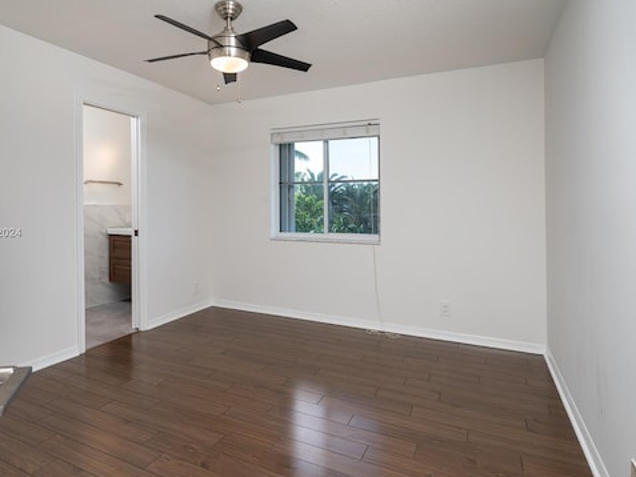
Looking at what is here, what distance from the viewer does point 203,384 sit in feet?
9.13

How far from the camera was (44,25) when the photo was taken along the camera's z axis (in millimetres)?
2638

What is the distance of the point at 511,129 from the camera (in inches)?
146

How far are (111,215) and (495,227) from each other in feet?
15.2

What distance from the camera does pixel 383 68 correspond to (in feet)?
12.3

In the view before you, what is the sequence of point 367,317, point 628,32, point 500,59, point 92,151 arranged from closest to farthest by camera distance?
point 628,32, point 500,59, point 367,317, point 92,151

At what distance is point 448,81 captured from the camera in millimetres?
3884

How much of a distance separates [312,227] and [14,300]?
9.79 ft

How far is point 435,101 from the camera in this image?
3942mm

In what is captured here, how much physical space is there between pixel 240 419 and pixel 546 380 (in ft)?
7.32

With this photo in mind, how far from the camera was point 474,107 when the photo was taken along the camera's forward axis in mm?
3828

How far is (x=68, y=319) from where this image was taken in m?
3.17

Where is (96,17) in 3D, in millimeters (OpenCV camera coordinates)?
(-1503, -1497, 2560)

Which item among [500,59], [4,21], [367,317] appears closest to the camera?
[4,21]

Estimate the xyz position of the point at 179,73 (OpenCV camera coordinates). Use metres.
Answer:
(-1.34, -1.58, 3.71)

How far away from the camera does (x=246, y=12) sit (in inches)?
101

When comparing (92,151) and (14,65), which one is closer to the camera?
(14,65)

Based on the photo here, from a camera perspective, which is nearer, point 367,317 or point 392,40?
point 392,40

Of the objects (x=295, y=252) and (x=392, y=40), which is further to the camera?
(x=295, y=252)

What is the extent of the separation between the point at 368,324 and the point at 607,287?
253 cm

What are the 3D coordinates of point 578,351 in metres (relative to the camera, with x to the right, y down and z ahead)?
(1.48, 0.65, 2.49)

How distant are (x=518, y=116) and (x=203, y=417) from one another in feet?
11.5

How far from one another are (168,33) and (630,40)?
2.66 m
